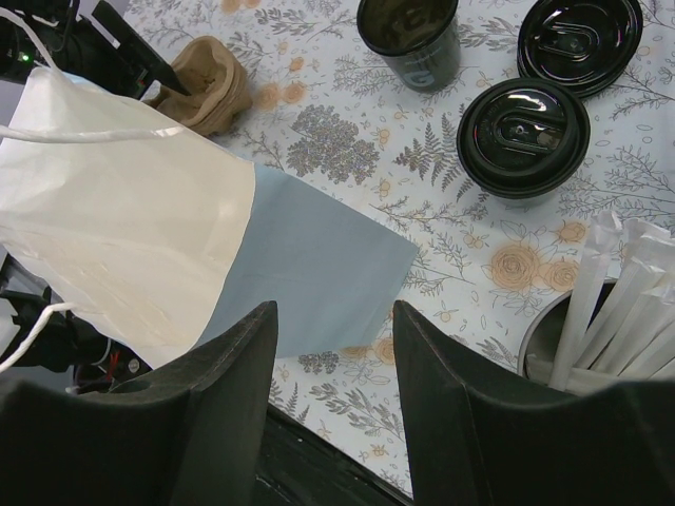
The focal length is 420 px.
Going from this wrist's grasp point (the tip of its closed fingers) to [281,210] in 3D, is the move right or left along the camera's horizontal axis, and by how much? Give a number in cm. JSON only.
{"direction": "left", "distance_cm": 2.6}

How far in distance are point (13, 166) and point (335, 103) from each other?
0.332 metres

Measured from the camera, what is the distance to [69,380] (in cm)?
62.3

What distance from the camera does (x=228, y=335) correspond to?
0.352ft

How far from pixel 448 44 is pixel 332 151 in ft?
0.555

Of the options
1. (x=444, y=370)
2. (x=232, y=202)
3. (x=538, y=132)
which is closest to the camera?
(x=444, y=370)

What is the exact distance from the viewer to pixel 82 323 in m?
0.554

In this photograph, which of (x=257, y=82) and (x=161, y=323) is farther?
(x=257, y=82)

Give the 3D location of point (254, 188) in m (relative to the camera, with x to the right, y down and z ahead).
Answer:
(-0.035, -0.030, 0.176)

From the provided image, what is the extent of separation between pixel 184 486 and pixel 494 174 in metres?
0.282

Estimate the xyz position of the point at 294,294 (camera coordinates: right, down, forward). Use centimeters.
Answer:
(-2.7, 2.3, 26.0)

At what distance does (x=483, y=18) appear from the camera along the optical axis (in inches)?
16.69

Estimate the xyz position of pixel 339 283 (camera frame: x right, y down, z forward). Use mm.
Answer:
(1, 19, 305)

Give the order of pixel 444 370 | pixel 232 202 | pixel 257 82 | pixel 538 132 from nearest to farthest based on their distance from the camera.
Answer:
pixel 444 370, pixel 232 202, pixel 538 132, pixel 257 82

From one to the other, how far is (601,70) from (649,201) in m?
0.115

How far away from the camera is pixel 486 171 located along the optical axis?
0.971 ft

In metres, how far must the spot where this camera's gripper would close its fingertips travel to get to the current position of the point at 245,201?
0.064

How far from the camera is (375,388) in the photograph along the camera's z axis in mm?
414

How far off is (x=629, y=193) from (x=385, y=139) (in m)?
0.233

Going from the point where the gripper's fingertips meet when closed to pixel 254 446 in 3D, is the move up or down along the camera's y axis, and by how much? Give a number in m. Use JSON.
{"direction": "down", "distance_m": 0.032}

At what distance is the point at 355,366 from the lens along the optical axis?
427 millimetres

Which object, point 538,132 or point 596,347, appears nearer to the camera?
point 596,347

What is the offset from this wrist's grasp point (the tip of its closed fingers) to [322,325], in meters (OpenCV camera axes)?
(-0.011, 0.033, 0.171)

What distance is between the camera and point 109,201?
0.698ft

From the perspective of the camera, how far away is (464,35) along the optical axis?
1.412 feet

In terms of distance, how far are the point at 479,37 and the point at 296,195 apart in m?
0.334

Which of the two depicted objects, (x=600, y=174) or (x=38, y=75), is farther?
(x=600, y=174)
